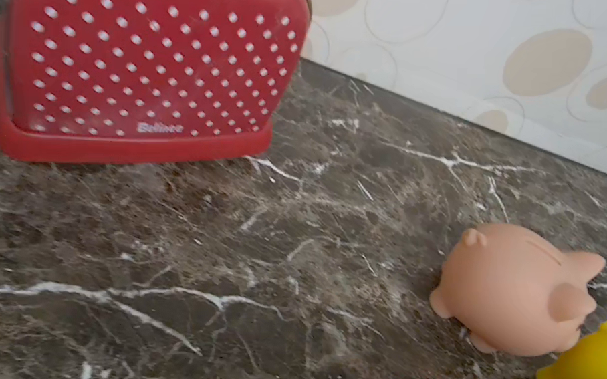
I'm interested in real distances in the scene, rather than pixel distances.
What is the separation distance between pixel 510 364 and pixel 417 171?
0.741 feet

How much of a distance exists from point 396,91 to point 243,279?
0.448 m

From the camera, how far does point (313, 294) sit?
0.440 metres

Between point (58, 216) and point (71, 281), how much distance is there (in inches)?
2.29

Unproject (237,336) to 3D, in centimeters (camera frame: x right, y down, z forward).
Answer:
(-5.9, 11.8, 37.9)

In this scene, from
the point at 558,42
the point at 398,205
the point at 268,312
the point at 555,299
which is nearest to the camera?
the point at 268,312

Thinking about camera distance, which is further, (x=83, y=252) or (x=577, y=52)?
(x=577, y=52)

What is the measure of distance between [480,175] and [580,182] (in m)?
0.199

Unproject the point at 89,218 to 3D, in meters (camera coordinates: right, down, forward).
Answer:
(-0.191, 0.025, 0.370)

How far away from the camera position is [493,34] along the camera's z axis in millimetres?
691

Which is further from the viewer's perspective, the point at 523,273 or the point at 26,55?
the point at 523,273

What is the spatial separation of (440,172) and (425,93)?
0.167 metres

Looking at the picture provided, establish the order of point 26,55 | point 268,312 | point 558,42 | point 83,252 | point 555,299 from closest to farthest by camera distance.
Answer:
1. point 26,55
2. point 83,252
3. point 268,312
4. point 555,299
5. point 558,42

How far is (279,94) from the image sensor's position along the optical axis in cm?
43.5

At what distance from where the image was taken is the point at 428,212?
0.584 metres

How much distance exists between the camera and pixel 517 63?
2.380 feet

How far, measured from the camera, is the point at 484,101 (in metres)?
0.772

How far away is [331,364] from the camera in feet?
1.340

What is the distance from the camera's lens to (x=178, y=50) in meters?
0.337

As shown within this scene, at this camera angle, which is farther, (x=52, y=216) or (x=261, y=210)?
(x=261, y=210)

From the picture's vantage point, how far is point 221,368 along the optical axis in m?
0.358

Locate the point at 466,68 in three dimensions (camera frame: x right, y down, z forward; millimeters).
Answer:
(227, -165, 729)

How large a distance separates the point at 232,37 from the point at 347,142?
268 millimetres
